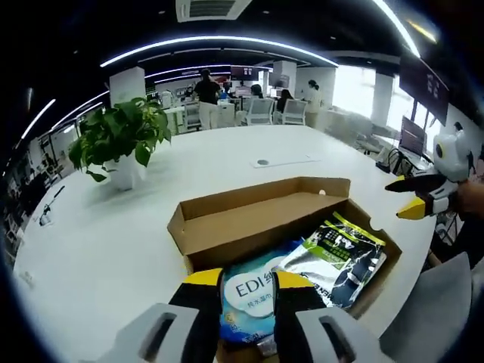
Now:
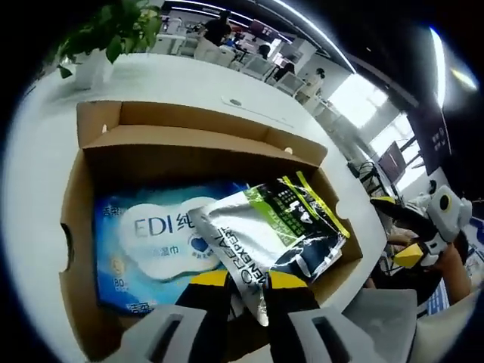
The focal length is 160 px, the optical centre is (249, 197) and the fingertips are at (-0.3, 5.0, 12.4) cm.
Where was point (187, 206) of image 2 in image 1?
[268, 266]
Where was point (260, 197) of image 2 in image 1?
[314, 243]
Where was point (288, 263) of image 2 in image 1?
[345, 281]
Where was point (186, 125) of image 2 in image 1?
[238, 205]
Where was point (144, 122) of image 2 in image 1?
[205, 213]
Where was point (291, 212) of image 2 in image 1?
[337, 246]
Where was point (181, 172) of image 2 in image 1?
[256, 247]
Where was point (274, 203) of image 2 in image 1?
[324, 244]
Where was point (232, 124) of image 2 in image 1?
[271, 188]
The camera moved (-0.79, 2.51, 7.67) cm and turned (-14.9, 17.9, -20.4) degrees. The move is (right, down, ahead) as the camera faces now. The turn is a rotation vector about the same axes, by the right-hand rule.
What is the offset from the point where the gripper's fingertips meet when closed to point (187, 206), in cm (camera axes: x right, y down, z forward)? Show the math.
In image 1: (268, 266)
Lens distortion: too large to triangulate
Estimated depth: about 14.4 cm
Right of the camera: about -5.9 cm
Down from the camera: about 0.8 cm
Offset = (right, down, depth) - fingertips = (-5.9, 0.8, 14.4) - (-0.3, 5.0, 12.4) = (-5.6, -4.2, 2.0) cm
If I closed now, would that point be between the fingertips? no
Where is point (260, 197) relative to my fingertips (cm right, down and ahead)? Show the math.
In image 1: (314, 243)
Lens distortion: too large to triangulate
Estimated depth: about 17.2 cm
Right of the camera = (x - centre x) * depth / focal length = (260 - 249) * 17.2 / 160 = 1.2 cm
Down from the camera = (y - centre y) * depth / focal length = (197 - 197) * 17.2 / 160 = 0.0 cm
Offset = (right, down, depth) - fingertips = (1.2, 0.0, 17.2) - (-0.3, 5.0, 12.4) = (1.5, -5.0, 4.8) cm
If I closed now, would that point be between the fingertips? no
